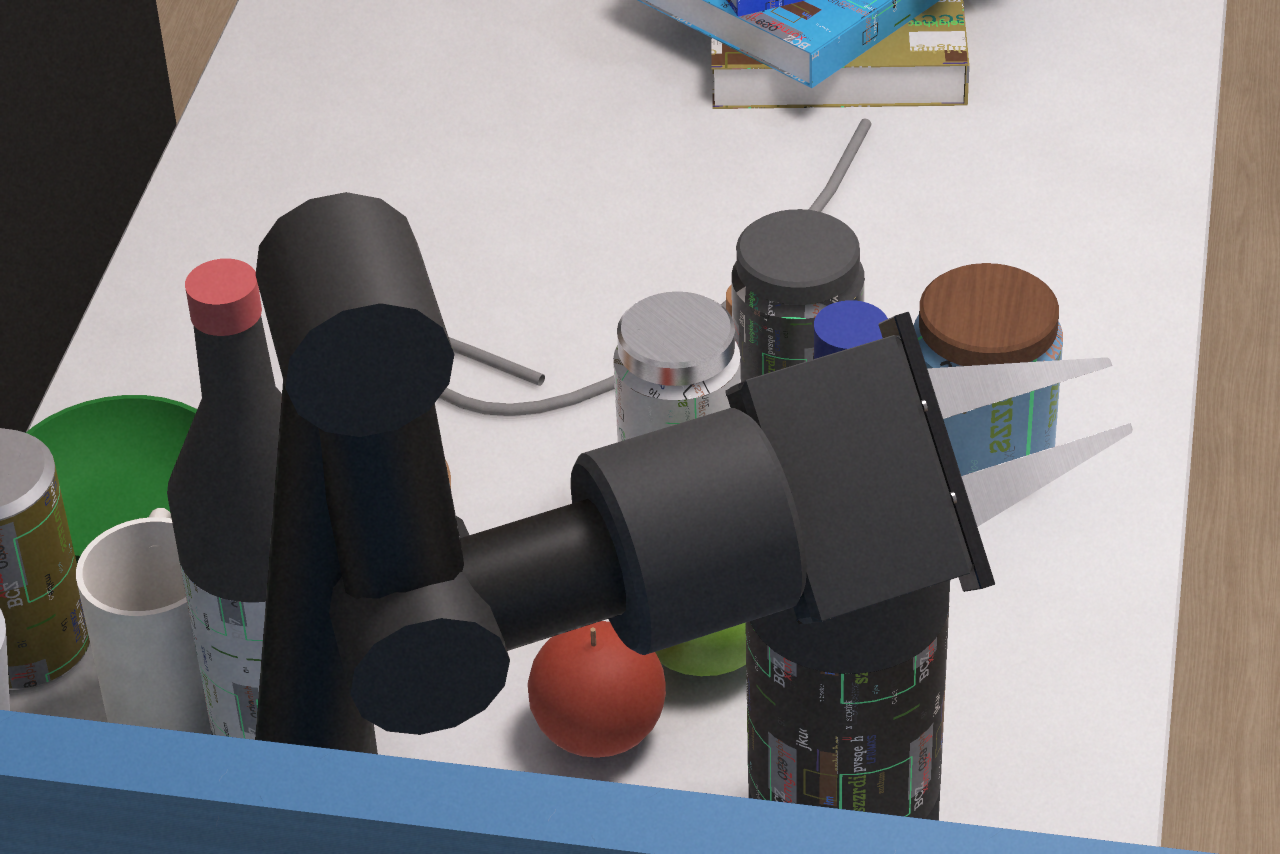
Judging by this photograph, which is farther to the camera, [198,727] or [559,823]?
[198,727]

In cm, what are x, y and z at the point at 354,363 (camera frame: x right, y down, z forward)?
(-9.0, -2.0, 97.5)

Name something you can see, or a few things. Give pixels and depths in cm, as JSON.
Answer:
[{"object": "mug", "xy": [142, 643], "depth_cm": 142.9}]

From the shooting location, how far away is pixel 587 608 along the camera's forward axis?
1051mm

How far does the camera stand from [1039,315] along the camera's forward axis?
154.7 centimetres

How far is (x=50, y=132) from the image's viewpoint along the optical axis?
2.297 m

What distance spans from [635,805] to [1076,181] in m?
1.133

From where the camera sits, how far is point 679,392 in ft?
4.854

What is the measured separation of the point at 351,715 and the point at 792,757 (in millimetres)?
309

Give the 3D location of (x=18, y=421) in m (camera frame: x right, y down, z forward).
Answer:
(-0.461, -0.004, 2.290)

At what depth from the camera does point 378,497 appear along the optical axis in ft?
3.306

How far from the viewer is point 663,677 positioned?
4.805 ft

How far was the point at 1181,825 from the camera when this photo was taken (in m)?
2.508

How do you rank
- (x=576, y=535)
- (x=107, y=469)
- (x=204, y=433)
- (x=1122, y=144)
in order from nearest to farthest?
(x=576, y=535) → (x=204, y=433) → (x=107, y=469) → (x=1122, y=144)

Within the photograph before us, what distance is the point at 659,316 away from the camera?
1.495 m

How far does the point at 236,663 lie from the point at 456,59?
628mm

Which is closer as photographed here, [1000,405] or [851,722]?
[851,722]

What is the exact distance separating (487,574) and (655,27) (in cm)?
93.9
